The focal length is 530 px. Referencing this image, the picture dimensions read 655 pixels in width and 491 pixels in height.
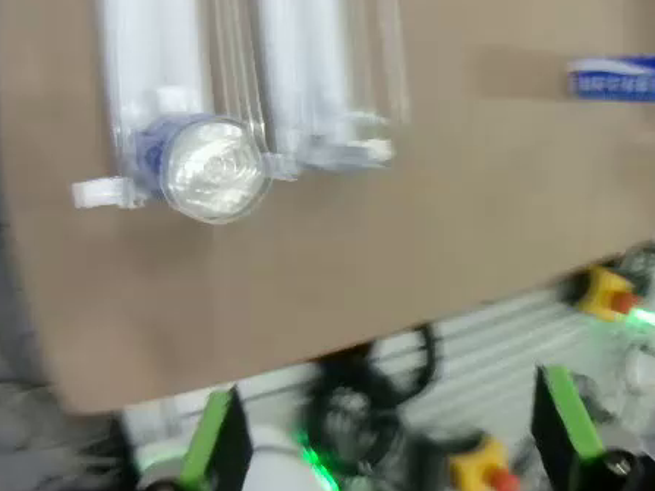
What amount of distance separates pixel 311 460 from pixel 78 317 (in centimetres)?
34.9

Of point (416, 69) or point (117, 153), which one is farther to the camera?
point (416, 69)

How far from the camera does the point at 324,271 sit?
1.457 ft

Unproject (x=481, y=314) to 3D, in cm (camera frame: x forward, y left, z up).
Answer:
(73.0, -21.9, -9.9)

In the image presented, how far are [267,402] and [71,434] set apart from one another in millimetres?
928

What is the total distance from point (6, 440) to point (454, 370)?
1.153 meters

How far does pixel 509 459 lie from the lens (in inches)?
32.23

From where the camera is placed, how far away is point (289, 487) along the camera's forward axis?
20.27 inches

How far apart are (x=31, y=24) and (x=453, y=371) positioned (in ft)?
2.168

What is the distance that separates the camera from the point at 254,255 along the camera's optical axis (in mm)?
414

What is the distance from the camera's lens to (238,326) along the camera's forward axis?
1.374 feet

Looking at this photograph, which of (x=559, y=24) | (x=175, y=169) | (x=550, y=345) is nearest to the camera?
(x=175, y=169)

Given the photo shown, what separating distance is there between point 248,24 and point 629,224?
0.556 meters

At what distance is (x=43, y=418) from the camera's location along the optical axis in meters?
1.187

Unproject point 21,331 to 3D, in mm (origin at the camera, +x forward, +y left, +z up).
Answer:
(1142, 754, -208)

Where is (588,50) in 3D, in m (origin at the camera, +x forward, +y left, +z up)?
(0.547, -0.305, 0.234)

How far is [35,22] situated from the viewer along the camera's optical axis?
0.306 meters

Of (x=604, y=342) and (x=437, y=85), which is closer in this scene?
(x=437, y=85)

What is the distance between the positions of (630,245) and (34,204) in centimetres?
69.6

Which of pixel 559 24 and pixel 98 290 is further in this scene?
pixel 559 24

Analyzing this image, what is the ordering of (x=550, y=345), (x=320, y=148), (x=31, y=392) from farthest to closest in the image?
1. (x=31, y=392)
2. (x=550, y=345)
3. (x=320, y=148)

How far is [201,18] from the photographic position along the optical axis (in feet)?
1.168

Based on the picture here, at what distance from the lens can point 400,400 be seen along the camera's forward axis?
0.659m
